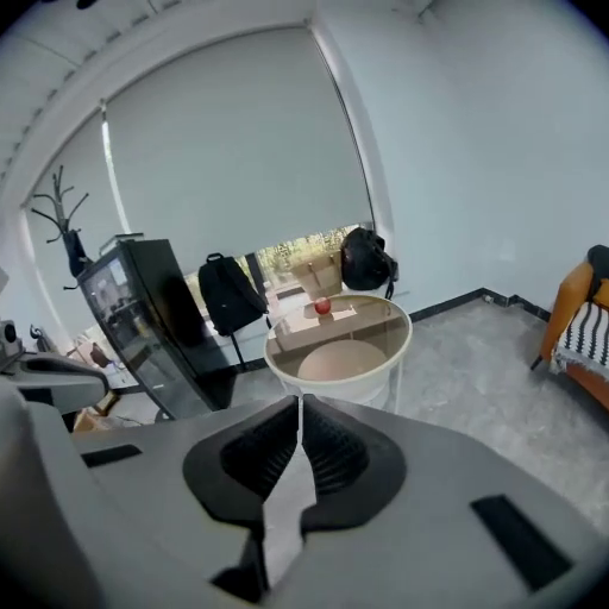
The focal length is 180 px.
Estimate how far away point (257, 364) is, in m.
1.30
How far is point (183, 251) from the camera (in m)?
1.12
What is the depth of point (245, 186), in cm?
100.4
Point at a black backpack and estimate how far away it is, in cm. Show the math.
Pixel: (233, 303)
Opposite edges: (206, 303), (247, 278)
Size in the image = sqrt((247 - 206)^2 + (303 - 278)^2) = 48 px
Physical size: about 31.0 cm
Depth = focal length * physical size / size in the image = 180 * 31.0 / 48 = 116.2 cm
